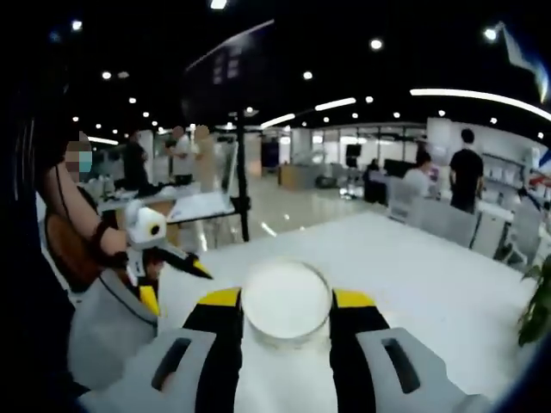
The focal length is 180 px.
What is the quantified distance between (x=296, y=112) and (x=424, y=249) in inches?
208.26

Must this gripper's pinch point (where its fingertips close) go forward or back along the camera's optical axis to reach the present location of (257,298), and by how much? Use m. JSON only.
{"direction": "back", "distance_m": 0.035}

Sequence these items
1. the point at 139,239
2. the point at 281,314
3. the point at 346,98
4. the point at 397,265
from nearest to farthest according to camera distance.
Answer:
the point at 281,314, the point at 139,239, the point at 397,265, the point at 346,98

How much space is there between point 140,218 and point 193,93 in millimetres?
716

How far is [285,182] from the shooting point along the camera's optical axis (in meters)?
5.244

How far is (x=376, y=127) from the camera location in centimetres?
451.7

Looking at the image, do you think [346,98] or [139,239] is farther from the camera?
[346,98]

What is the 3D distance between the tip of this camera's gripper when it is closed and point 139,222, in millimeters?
283

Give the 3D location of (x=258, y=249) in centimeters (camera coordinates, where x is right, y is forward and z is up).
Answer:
(-10.2, 69.2, -15.2)

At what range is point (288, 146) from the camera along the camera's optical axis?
5212mm

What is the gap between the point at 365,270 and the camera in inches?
21.26

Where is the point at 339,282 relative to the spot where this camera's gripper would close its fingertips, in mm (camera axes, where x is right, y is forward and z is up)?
(150, 365, -159)

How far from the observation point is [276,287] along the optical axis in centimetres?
9.8

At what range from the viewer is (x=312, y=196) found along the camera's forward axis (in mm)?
4841

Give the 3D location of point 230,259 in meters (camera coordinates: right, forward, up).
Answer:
(-0.194, 0.612, -0.176)

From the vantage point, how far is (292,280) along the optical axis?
101 mm

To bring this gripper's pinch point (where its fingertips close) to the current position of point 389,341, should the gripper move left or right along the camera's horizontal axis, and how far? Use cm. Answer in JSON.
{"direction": "right", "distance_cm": 3.1}

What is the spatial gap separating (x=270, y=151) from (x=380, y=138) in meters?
3.312

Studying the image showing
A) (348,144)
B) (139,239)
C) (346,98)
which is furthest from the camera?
(348,144)

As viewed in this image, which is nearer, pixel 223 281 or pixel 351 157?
pixel 223 281

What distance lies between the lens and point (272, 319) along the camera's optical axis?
0.086 m

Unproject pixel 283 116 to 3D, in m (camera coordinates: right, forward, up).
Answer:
(-0.040, 4.947, 2.796)

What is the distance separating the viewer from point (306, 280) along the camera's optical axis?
10.2 cm

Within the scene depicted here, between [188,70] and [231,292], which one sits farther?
[188,70]

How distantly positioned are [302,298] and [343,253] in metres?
0.609

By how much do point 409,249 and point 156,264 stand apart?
88.0 cm

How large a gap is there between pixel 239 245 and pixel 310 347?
1.649 ft
